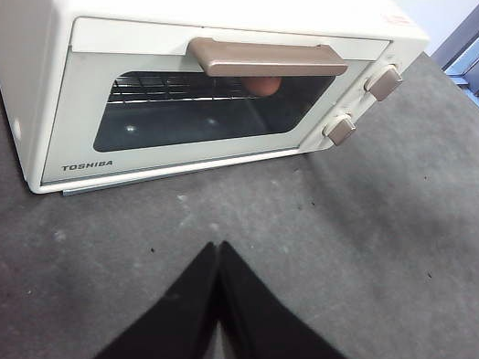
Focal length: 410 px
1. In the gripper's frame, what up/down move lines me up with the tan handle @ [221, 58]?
0.035 metres up
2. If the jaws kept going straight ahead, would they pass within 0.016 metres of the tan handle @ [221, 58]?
no
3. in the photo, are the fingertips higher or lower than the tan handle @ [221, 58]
lower
